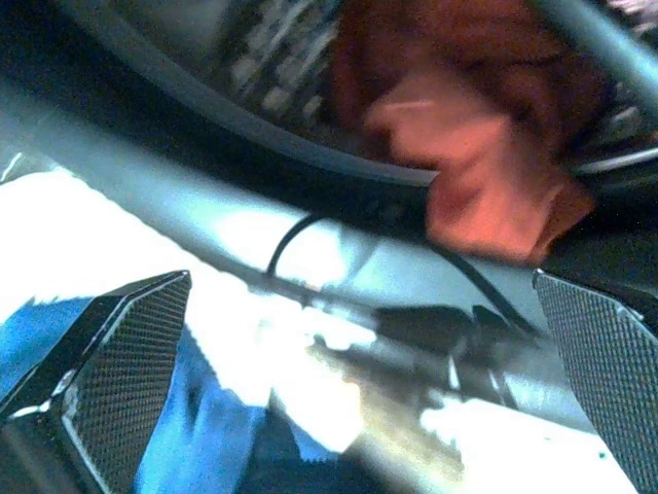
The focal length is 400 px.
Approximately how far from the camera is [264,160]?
22.8 centimetres

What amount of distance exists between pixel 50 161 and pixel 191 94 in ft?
0.252

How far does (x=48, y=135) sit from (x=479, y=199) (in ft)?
0.650

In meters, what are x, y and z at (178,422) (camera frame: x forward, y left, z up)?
(0.168, 0.061, -0.075)

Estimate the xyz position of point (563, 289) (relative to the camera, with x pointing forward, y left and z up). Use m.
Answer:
(0.096, -0.057, -0.011)

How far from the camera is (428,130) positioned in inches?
7.47

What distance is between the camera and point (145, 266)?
19.3cm

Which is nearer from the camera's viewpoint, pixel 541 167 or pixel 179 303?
pixel 179 303

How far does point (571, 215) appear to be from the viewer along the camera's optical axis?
0.158 meters

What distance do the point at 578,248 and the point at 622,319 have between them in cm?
9.9

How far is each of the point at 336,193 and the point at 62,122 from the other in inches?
5.45

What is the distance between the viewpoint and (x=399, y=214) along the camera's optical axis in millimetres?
216

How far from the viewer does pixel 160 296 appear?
0.092m

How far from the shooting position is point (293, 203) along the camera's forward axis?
218mm

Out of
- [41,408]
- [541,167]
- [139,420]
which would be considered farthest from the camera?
[541,167]

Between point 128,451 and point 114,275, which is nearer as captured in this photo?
point 128,451

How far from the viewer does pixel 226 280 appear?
19.6 centimetres
